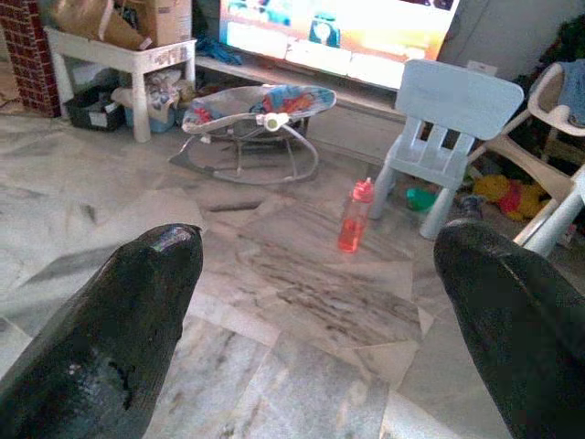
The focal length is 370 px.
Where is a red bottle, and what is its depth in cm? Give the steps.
Pixel: (354, 223)
Edge pixels: (344, 211), (366, 217)
Size in pixels = sqrt((366 - 344)^2 + (217 - 211)^2) = 23 px
True size ≈ 7.7 cm
Distance = focal length * true size / size in pixels = 370 * 7.7 / 23 = 123.9 cm
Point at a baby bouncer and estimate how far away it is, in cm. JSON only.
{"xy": [259, 119], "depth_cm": 144.7}
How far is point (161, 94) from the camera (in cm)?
172.1
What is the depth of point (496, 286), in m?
0.07
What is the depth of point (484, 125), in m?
1.18
